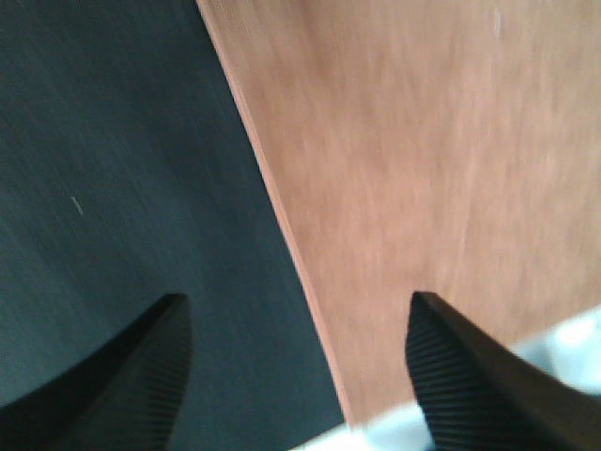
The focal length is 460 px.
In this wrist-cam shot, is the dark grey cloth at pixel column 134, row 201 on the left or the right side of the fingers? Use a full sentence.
To line up with the dark grey cloth at pixel column 134, row 201, the gripper must shift left.
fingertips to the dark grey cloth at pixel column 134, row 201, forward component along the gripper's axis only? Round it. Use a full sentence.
For the fingertips to be even with the dark grey cloth at pixel column 134, row 201, the arm must advance 12 centimeters.
